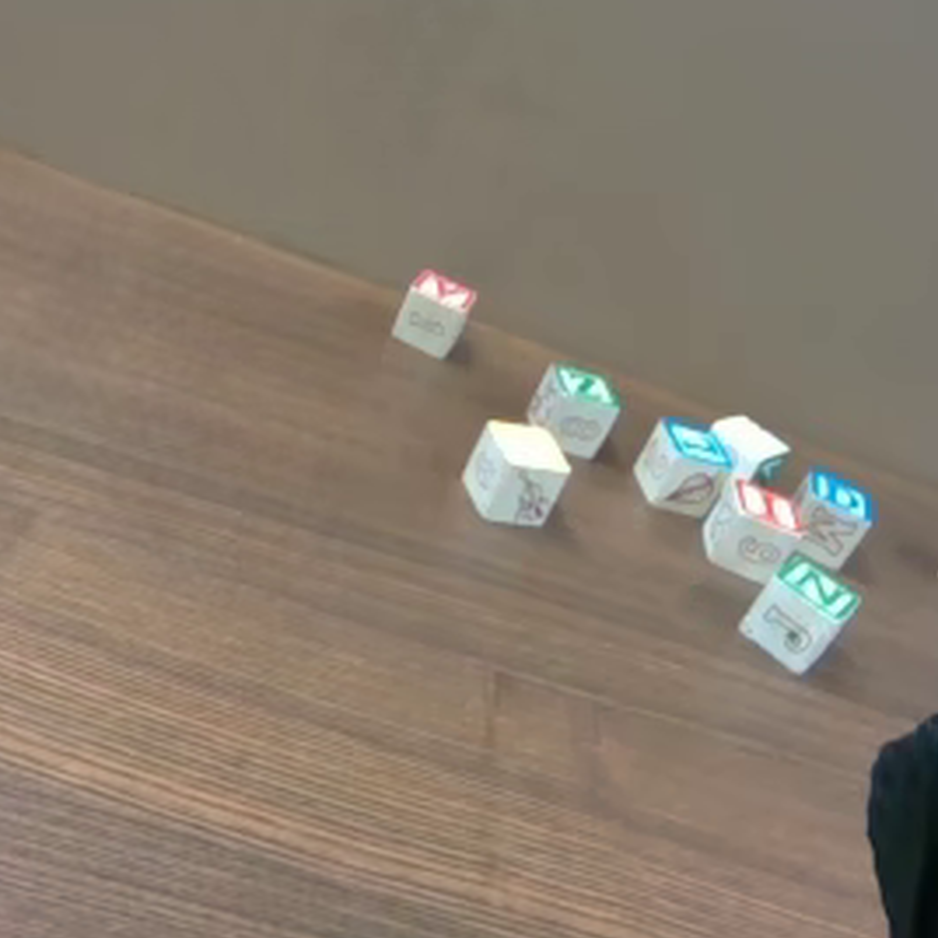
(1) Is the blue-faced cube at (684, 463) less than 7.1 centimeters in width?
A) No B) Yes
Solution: B) Yes
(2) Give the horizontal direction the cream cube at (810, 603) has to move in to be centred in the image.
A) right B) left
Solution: B) left
